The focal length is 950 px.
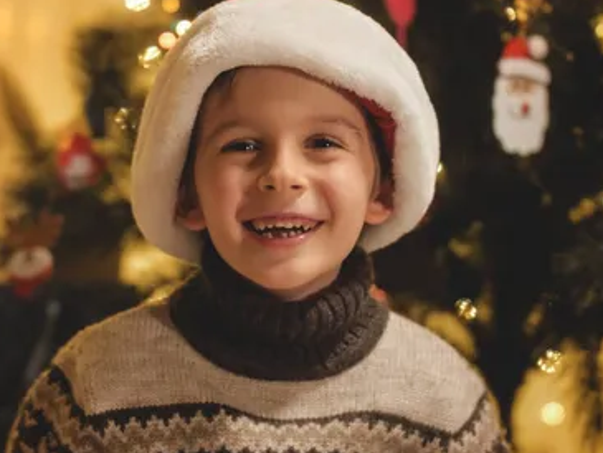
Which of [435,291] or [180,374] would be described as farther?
[435,291]

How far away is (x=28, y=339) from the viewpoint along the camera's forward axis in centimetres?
150

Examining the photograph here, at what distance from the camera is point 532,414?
199 cm

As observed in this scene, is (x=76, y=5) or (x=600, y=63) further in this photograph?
(x=76, y=5)

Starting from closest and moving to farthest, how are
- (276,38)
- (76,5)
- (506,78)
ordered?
(276,38) → (506,78) → (76,5)

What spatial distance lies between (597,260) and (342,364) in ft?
1.26

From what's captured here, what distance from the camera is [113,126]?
4.53 feet

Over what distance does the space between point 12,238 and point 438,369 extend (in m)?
0.72

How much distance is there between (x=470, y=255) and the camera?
50.4 inches

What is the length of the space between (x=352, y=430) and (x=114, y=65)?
28.9 inches

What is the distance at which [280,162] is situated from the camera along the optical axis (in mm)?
757

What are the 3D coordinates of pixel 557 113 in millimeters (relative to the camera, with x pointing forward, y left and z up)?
(1191, -313, 139)

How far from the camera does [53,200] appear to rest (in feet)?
4.51

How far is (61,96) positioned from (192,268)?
102 centimetres

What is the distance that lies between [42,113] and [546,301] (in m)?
1.31

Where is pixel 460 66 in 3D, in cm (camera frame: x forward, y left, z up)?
(120, -20, 20)

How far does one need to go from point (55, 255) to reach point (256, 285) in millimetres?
651

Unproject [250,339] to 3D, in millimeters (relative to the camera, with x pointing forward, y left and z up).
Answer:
(821, 44, -97)

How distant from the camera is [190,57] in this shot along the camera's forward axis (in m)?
0.77

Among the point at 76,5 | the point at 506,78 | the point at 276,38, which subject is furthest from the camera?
the point at 76,5

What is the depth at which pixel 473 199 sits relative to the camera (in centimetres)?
120

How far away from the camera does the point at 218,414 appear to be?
804 millimetres

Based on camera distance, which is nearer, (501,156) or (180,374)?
(180,374)
